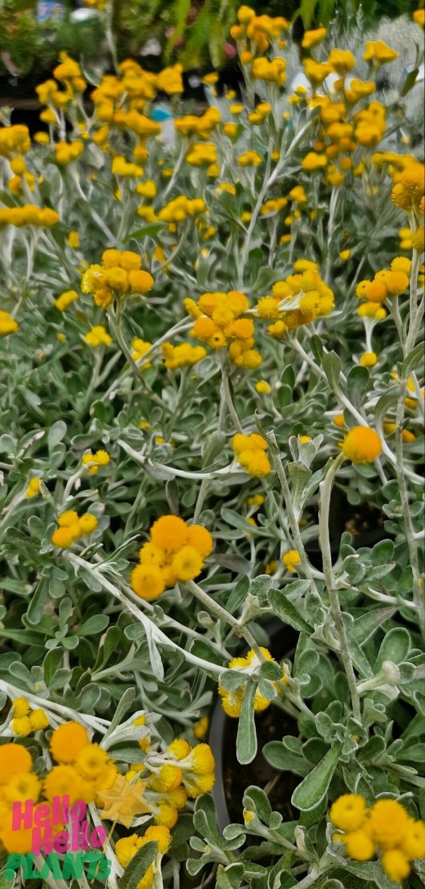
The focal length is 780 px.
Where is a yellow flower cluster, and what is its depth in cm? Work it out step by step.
Position in the image: (173, 776)
Opposite edges: (154, 818), (189, 744)
Span in the image = √((189 − 154)² + (818 − 744)²) = 82 px
Actual span ≈ 3.9 cm
Depth = focal length × actual span ÷ span in the image = 780 × 3.9 ÷ 82 = 37.1 cm
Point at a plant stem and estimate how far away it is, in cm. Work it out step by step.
Position in the image: (329, 581)
Opposite edges: (337, 456), (357, 720)
Span in the image = √((357 − 337)² + (720 − 456)²) = 265 px
Actual span ≈ 11.3 cm
Depth = focal length × actual span ÷ span in the image = 780 × 11.3 ÷ 265 = 33.3 cm
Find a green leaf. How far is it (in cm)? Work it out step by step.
Position in the image: (247, 726)
Opposite edges: (244, 765), (250, 678)
Span in the image = √((250 − 244)² + (765 − 678)²) = 87 px
Actual span ≈ 3.9 cm
Depth = focal length × actual span ÷ span in the image = 780 × 3.9 ÷ 87 = 35.0 cm
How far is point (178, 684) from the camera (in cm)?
45.7
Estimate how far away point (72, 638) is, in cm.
45.2
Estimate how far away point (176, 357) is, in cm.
52.6
